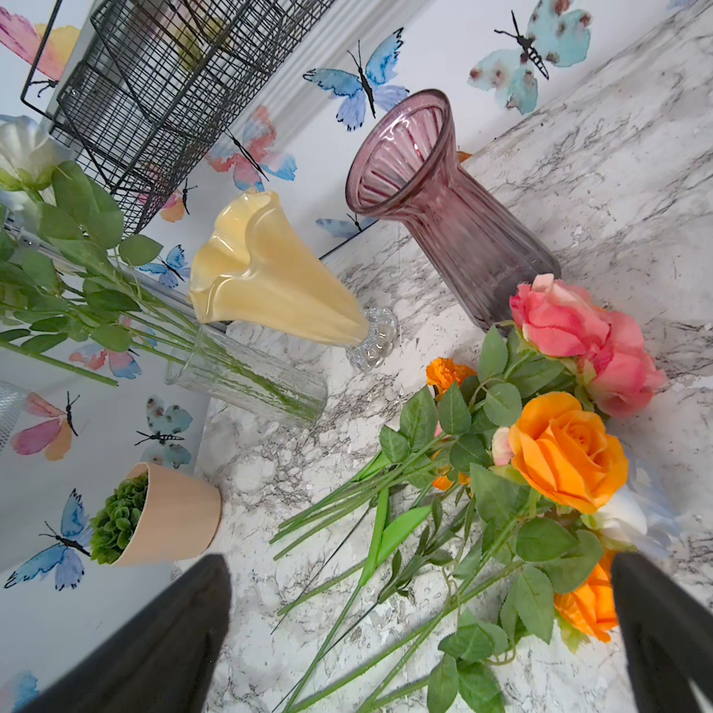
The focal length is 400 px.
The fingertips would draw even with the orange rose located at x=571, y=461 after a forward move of 12.5 cm.
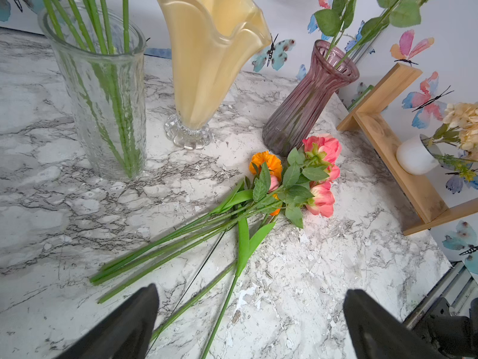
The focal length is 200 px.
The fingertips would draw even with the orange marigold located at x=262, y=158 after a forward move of 33.5 cm.
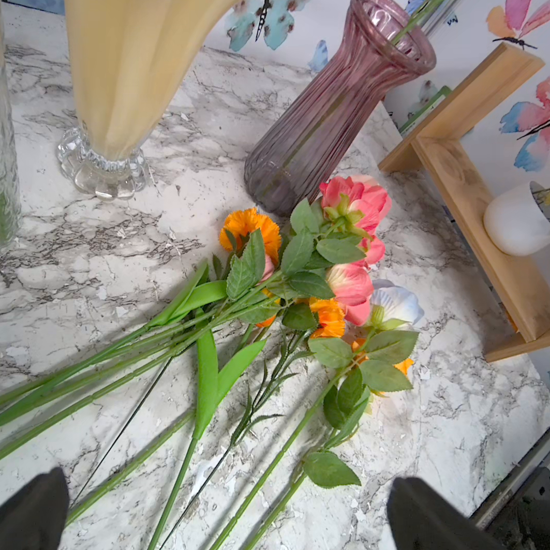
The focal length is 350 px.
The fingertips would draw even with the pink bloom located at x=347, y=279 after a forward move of 27.1 cm.
